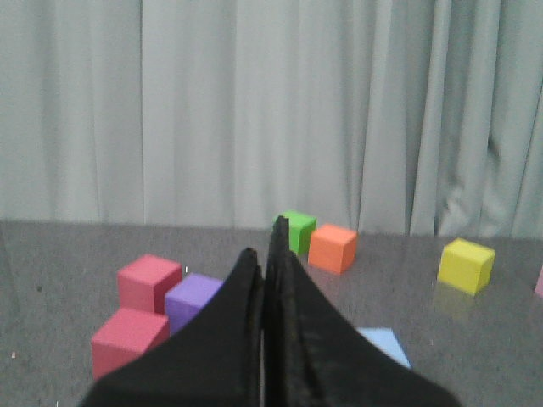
Q: does point x=215, y=156 sit further than 40 centimetres away from the lens
Return a boolean.
A: true
Q: does point x=392, y=289 sit further than 100 centimetres away from the lens
Return a boolean.
A: false
Q: does point x=219, y=147 sit further than 150 centimetres away from the lens
Return a boolean.
A: false
